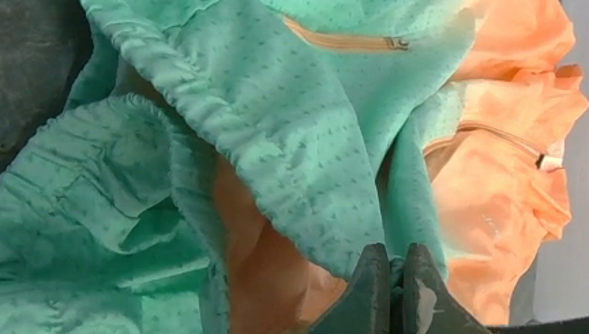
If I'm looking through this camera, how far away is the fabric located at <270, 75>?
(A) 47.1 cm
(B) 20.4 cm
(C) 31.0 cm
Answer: (B) 20.4 cm
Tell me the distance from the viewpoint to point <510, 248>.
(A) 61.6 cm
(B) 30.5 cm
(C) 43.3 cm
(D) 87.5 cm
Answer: (A) 61.6 cm
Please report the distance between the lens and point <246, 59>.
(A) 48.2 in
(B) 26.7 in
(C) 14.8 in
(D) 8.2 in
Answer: (D) 8.2 in
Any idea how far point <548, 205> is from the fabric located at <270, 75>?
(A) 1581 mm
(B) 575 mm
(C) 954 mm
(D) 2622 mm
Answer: (B) 575 mm
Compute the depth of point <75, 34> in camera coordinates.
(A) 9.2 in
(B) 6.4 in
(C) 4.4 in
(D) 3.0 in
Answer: (A) 9.2 in
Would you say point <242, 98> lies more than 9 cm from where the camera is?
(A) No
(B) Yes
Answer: (B) Yes
